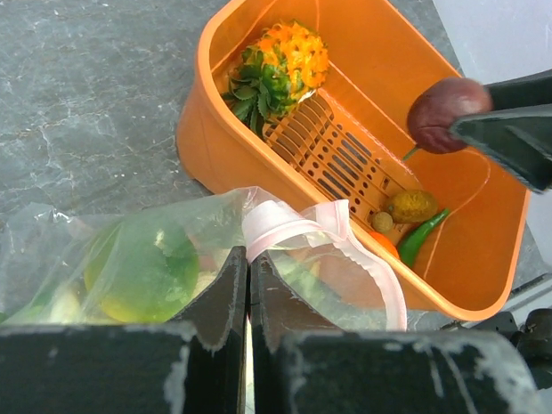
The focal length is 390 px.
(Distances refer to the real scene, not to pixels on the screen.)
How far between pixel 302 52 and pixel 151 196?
0.228 metres

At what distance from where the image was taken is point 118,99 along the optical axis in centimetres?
42.9

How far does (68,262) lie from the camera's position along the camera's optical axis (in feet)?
1.175

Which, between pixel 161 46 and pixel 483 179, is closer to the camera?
pixel 161 46

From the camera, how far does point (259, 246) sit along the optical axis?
137 mm

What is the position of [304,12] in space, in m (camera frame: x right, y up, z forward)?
(0.033, 0.236, 0.467)

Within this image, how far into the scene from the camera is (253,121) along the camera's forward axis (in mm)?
422

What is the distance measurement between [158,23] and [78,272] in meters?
0.325

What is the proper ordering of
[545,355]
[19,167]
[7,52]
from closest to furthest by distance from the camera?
[19,167] → [7,52] → [545,355]

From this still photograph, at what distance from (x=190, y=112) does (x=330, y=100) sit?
27.3cm

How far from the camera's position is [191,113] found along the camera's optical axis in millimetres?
343

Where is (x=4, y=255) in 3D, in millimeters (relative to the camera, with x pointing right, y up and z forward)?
(-248, -45, 334)

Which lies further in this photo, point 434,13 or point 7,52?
point 434,13

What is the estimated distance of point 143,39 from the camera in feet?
1.528

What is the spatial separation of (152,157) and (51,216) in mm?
123

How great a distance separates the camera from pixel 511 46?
2.482 feet

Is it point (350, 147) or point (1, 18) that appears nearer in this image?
point (1, 18)

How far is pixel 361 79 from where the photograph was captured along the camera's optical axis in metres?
0.521

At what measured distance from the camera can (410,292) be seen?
35.4 centimetres

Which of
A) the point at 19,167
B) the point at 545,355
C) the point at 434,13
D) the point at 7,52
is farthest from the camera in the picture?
the point at 434,13

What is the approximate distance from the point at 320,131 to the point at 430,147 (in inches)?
9.43

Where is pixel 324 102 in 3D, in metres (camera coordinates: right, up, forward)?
(0.068, 0.148, 0.550)

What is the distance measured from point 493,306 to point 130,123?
0.420 metres
